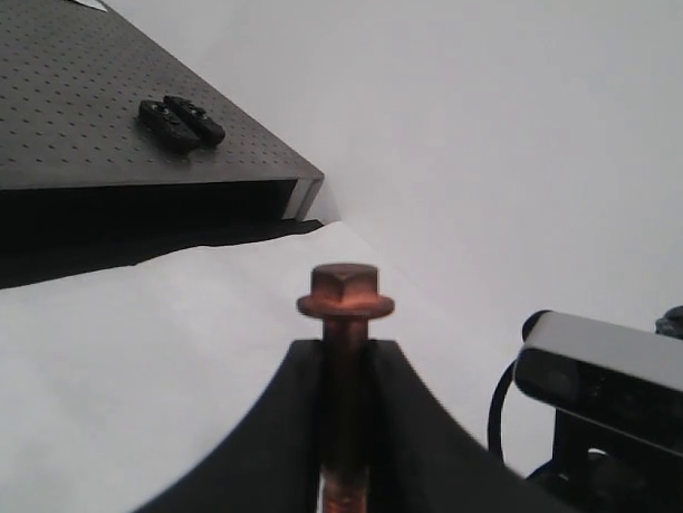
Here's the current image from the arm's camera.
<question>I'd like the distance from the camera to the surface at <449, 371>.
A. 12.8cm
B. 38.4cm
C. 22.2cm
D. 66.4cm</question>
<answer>D</answer>
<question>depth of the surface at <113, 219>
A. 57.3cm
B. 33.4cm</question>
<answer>A</answer>
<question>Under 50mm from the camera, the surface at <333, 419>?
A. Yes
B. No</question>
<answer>B</answer>
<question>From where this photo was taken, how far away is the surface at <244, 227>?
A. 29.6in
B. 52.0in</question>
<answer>A</answer>
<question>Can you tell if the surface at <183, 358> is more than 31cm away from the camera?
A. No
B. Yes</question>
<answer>B</answer>
